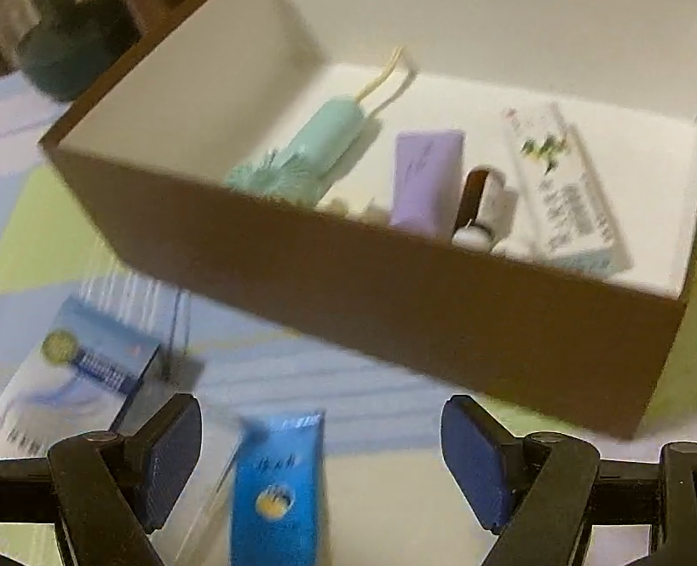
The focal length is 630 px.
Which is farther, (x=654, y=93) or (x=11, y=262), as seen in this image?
(x=11, y=262)

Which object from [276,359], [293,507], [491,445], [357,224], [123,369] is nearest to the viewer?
[491,445]

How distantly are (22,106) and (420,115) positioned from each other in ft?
1.439

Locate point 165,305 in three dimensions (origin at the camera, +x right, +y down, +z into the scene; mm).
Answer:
(-117, 15, 397)

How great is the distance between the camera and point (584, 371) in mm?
247

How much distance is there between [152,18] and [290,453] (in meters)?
0.409

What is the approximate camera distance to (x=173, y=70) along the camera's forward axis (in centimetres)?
41.2

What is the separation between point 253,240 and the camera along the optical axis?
29.4 cm

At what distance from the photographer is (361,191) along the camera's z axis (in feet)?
1.375

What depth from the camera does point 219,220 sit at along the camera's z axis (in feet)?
0.965

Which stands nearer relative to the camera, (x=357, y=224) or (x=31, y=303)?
(x=357, y=224)

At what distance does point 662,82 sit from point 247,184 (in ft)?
0.937

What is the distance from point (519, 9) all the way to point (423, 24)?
0.256 ft

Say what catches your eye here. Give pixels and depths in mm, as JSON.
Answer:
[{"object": "mint hand fan", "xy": [323, 143], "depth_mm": 421}, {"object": "blue packet", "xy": [279, 500], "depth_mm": 294}, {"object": "white-blue carton", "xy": [83, 374], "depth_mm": 320}, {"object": "brown box", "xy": [409, 313], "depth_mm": 277}, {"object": "purple tube", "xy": [423, 179], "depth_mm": 385}, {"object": "white carton", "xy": [561, 186], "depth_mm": 349}]

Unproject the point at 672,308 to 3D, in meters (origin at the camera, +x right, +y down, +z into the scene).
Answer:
(0.108, 0.009, 0.192)

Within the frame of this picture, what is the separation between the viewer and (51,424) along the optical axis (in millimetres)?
302

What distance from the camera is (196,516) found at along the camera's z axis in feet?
0.995

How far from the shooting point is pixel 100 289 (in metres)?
0.418
